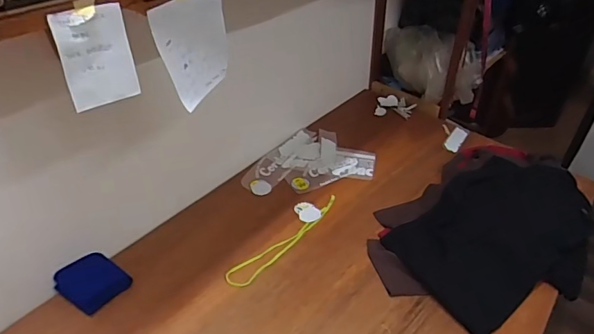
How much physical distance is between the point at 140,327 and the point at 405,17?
4.494 ft

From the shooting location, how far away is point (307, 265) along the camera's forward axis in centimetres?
104.8

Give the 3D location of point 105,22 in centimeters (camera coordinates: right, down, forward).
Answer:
(-20.6, -15.7, 53.0)

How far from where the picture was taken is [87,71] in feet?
1.743

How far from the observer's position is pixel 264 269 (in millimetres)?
1034

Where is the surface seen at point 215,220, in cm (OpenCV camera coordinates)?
(-20.6, 14.2, 117.4)

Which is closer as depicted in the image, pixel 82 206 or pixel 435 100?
pixel 82 206

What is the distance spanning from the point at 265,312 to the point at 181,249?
0.288 meters

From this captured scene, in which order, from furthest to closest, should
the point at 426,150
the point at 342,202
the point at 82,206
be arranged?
the point at 426,150 → the point at 342,202 → the point at 82,206

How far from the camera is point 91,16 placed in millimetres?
515

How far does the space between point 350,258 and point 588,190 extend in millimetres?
794

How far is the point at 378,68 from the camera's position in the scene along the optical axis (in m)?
1.693

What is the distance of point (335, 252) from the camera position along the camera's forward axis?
42.41 inches

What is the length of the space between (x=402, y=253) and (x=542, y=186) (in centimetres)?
40.9

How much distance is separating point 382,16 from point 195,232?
991 millimetres

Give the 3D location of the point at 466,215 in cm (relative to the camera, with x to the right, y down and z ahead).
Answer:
(44.0, 12.5, 107.8)

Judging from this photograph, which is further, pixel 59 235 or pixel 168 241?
pixel 168 241

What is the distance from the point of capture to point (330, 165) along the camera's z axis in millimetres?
1340

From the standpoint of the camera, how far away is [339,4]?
60.57 inches

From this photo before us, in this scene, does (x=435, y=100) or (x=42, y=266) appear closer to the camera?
(x=42, y=266)

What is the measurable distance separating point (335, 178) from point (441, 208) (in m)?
0.335

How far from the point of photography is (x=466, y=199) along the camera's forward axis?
108.8 centimetres

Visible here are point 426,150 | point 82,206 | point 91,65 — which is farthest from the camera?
point 426,150
